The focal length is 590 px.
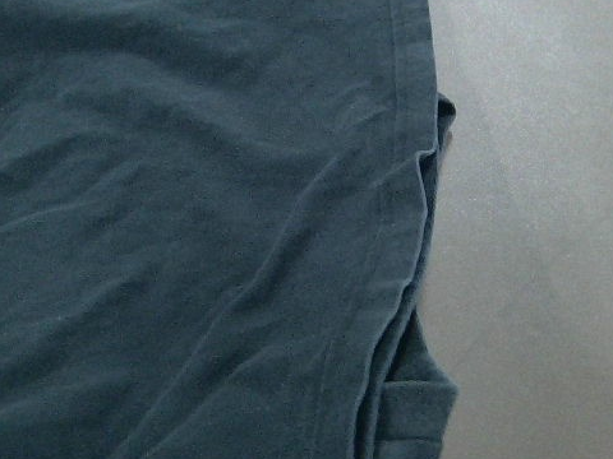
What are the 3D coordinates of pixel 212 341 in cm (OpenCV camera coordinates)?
(-4.4, 5.2, 27.4)

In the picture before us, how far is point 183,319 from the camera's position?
284mm

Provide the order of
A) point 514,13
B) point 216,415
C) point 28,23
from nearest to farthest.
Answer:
point 216,415 < point 514,13 < point 28,23

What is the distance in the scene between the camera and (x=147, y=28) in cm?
37.6

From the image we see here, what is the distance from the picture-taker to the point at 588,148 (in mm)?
291

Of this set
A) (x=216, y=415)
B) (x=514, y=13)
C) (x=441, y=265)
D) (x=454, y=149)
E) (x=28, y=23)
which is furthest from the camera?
(x=28, y=23)

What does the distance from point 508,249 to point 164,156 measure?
0.190 m

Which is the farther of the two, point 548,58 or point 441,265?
point 548,58

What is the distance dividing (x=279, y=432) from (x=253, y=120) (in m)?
0.169

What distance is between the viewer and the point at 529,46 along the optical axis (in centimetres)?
32.3

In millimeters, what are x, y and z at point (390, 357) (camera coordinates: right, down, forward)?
(36, 55, 255)

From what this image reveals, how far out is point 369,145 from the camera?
12.04 inches

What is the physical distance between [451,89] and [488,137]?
0.036 metres

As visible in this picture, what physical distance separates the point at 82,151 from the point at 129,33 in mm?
88

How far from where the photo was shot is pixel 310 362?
0.852 feet

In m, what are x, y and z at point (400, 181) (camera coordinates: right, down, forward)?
(0.047, -0.024, 0.293)

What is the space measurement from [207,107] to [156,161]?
0.140 feet

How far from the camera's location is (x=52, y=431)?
26.5cm

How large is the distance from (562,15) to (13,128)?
0.329m

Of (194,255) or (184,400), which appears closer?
(184,400)

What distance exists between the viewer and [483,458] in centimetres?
24.0

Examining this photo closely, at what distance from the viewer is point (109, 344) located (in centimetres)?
28.4

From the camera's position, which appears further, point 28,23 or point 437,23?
point 28,23
